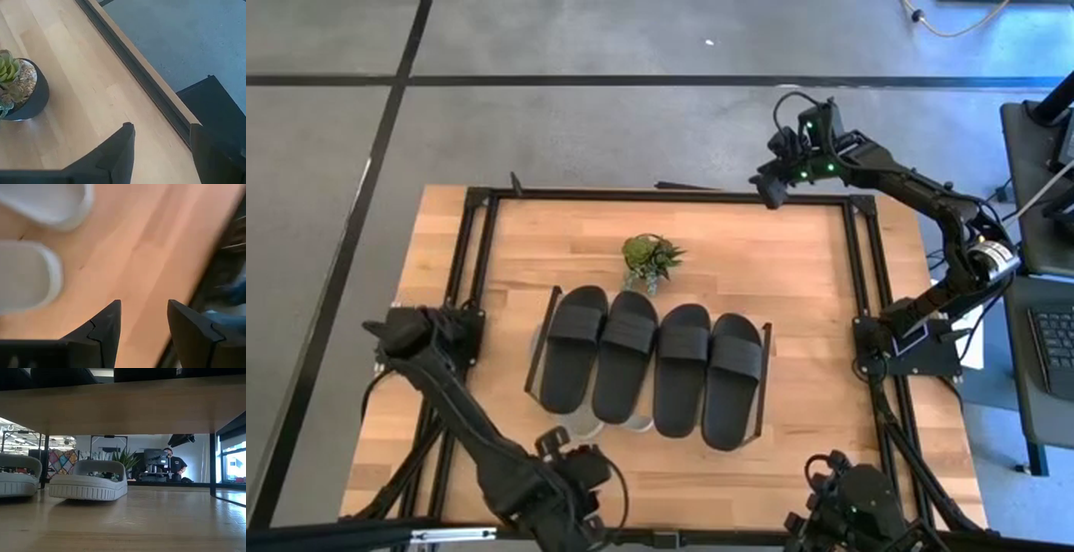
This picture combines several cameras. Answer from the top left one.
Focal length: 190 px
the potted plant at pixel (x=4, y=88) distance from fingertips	25.0 centimetres
